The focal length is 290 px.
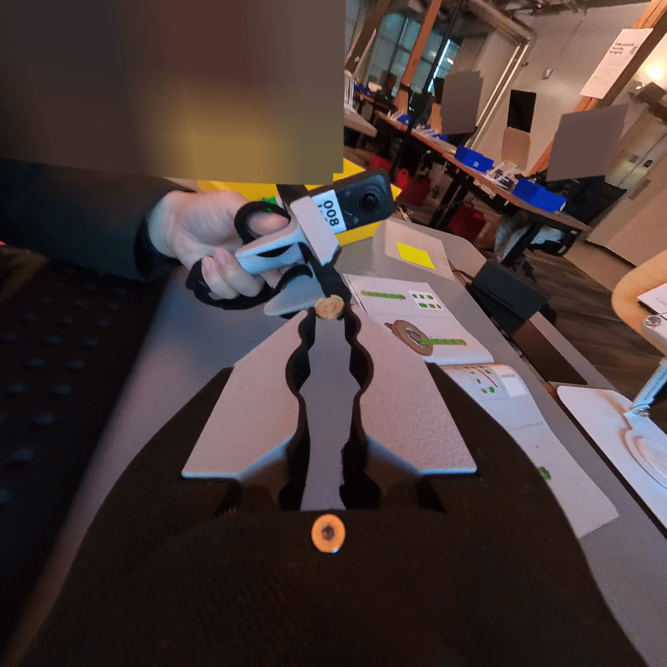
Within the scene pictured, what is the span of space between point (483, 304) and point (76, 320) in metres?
0.590

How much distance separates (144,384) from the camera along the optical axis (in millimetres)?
229

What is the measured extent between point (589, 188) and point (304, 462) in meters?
3.347

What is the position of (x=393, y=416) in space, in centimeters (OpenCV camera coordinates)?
(1.6, 2.2, 7.7)

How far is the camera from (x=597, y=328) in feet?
8.930

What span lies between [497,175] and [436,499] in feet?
9.444

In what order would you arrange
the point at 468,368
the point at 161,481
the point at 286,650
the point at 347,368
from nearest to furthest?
1. the point at 286,650
2. the point at 161,481
3. the point at 347,368
4. the point at 468,368

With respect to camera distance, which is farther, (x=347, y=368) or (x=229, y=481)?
(x=347, y=368)

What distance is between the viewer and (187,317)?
29.3 cm

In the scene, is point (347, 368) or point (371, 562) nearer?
point (371, 562)

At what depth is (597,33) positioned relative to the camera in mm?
4394

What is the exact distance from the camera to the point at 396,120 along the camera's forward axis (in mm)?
3951

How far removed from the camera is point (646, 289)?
1.100ft

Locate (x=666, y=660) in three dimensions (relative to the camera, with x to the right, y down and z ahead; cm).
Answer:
(23.7, 23.3, 20.3)

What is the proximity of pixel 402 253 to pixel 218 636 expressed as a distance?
2.044ft

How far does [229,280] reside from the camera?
22.7cm

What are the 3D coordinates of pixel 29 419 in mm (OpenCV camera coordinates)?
(-181, 51, 171)

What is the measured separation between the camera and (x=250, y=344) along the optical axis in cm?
29.4

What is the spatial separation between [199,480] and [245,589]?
2.6cm

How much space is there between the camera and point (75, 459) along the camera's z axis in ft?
0.556

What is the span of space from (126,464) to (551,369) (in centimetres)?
55.0

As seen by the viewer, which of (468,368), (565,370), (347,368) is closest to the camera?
(347,368)

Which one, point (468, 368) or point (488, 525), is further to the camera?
point (468, 368)
